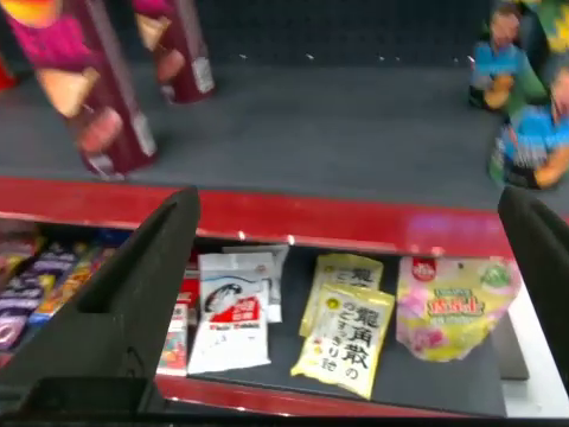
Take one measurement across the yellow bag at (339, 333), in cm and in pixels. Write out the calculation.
True size ≈ 12.0 cm
Edges: (314, 326), (380, 347)
Apparent size = √((380 − 314)² + (347 − 326)²) = 69 px
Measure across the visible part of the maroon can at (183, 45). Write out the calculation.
True size ≈ 6.3 cm
Edges: (151, 54), (203, 40)
Apparent size = √((203 − 151)² + (54 − 40)²) = 54 px
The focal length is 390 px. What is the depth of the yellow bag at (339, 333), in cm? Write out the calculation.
Distance = focal length × true size / apparent size = 390 × 12.0 / 69 = 67.8 cm
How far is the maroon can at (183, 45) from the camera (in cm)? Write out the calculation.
Distance = focal length × true size / apparent size = 390 × 6.3 / 54 = 45.5 cm
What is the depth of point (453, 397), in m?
0.622
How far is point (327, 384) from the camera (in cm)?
63.7
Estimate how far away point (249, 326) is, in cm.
68.8
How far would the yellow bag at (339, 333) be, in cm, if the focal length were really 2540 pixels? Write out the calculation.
Distance = focal length × true size / apparent size = 2540 × 12.0 / 69 = 441.7 cm
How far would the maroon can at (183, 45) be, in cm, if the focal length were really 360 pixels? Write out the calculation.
Distance = focal length × true size / apparent size = 360 × 6.3 / 54 = 42.0 cm
